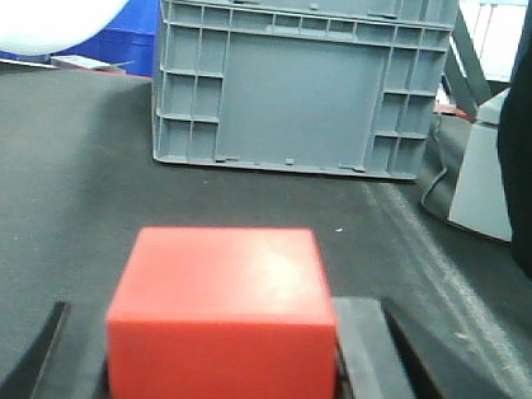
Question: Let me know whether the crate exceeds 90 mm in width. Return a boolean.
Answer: True

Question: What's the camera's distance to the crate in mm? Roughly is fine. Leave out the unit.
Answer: 857

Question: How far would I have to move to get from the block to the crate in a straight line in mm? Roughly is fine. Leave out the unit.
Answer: 806

